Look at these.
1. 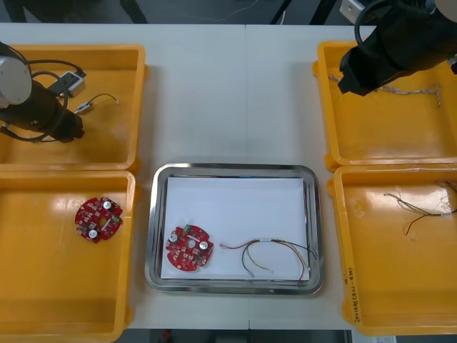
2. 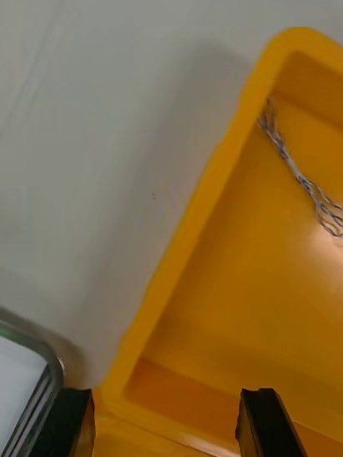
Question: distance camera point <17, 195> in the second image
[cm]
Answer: 28.6

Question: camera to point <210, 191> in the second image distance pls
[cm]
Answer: 22.6

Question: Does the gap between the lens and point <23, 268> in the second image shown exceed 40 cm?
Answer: nope

